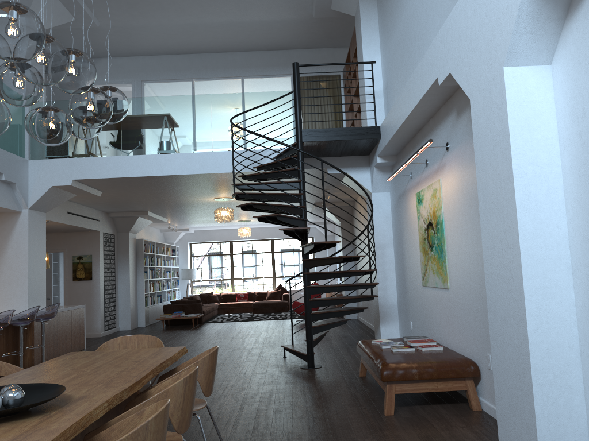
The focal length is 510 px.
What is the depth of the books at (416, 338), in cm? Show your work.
Edges: (403, 338), (427, 337)
Physical size: about 29.1 cm
Size in the image = sqrt((427 - 403)^2 + (338 - 337)^2) = 24 px
Distance from the camera = focal length * physical size / size in the image = 510 * 29.1 / 24 = 618.4 cm
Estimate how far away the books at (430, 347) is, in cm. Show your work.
Edges: (416, 348), (443, 347)
Physical size: about 27.4 cm
Size in the image = sqrt((443 - 416)^2 + (348 - 347)^2) = 27 px
Distance from the camera = focal length * physical size / size in the image = 510 * 27.4 / 27 = 517.6 cm
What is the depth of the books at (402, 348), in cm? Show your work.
Edges: (390, 349), (414, 349)
Physical size: about 25.4 cm
Size in the image = 414 - 390 = 24 px
Distance from the camera = focal length * physical size / size in the image = 510 * 25.4 / 24 = 539.8 cm
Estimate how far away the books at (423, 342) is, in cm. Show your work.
Edges: (406, 343), (436, 342)
Physical size: about 33.0 cm
Size in the image = sqrt((436 - 406)^2 + (343 - 342)^2) = 30 px
Distance from the camera = focal length * physical size / size in the image = 510 * 33.0 / 30 = 561.0 cm
